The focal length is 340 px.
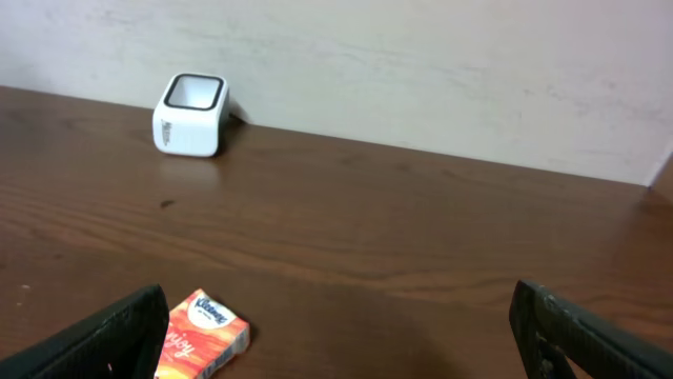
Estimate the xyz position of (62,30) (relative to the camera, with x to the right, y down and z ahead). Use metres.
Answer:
(-0.448, -0.261, 0.559)

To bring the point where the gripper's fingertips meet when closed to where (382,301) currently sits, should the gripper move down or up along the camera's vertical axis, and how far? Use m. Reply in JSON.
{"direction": "down", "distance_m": 0.067}

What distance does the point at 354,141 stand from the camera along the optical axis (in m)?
0.60

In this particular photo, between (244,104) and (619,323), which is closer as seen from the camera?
(619,323)

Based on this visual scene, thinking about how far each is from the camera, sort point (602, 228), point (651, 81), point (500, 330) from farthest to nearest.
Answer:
1. point (651, 81)
2. point (602, 228)
3. point (500, 330)

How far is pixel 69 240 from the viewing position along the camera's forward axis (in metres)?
0.32

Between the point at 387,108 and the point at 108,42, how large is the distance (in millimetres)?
475

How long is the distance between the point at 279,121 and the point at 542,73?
42.6 centimetres

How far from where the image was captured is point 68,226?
13.15 inches

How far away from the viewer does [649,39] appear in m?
0.48

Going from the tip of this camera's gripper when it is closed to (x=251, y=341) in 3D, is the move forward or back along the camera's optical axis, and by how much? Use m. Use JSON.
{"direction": "forward", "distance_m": 0.161}

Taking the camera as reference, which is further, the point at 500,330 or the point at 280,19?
the point at 280,19

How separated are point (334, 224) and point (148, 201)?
0.697 ft

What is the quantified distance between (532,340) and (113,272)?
0.32 meters

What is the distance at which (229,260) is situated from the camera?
32.4cm

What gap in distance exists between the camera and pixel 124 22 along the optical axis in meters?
0.54

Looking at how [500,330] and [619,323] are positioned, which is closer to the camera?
[500,330]

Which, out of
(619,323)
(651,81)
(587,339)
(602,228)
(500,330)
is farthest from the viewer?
(651,81)

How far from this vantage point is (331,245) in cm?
36.1

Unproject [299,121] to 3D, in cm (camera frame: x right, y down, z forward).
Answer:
(-6.0, -11.6, 59.6)

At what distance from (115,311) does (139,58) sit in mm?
617

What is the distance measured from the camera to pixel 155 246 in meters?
0.33

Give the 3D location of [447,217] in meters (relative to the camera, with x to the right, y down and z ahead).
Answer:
(0.145, 0.037, 0.433)

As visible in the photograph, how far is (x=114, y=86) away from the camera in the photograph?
598 mm

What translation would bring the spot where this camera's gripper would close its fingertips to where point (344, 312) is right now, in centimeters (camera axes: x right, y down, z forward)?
(0.9, 7.1, 19.6)

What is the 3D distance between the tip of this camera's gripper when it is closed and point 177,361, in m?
0.16

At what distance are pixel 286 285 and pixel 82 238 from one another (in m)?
0.20
